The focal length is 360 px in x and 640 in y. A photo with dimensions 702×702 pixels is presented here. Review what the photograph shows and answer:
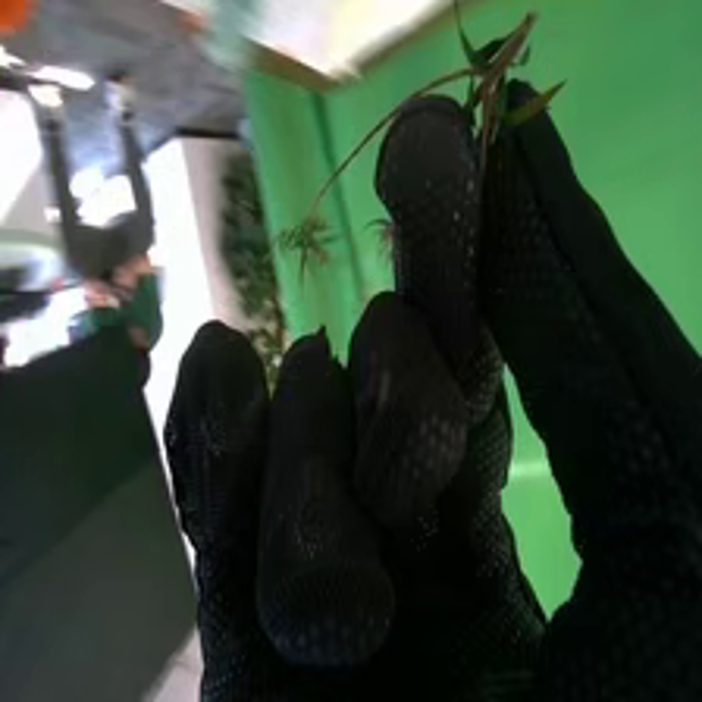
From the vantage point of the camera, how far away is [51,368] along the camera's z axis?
0.492 metres

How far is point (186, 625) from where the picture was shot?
613 mm

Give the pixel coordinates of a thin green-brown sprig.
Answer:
[490,76]

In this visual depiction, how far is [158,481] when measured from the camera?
60.0 centimetres
